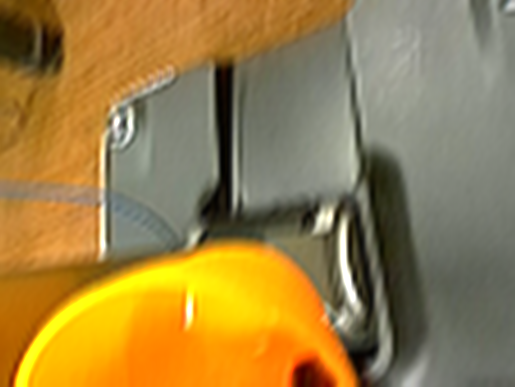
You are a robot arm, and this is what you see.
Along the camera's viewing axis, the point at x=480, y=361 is 14in out.
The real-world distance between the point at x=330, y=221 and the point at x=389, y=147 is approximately 5in.
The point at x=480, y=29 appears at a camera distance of 16in.
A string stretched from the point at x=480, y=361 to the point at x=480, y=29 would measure 12in.
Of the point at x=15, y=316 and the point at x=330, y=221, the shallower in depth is the point at x=15, y=316.
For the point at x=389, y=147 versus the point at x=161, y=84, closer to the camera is the point at x=389, y=147.
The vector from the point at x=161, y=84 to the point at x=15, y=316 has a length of 20in.
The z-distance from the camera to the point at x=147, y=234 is 23in.
